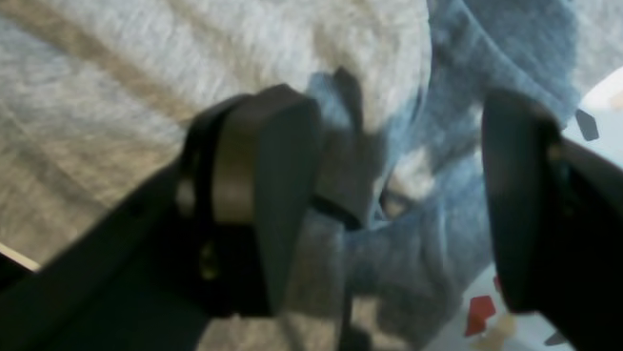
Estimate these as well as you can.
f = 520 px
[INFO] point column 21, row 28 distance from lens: 17.5 cm
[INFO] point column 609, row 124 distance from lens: 17.4 cm
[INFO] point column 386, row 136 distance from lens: 16.5 cm
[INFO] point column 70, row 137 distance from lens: 16.0 cm
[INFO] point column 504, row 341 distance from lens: 19.0 cm
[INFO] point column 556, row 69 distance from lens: 16.4 cm
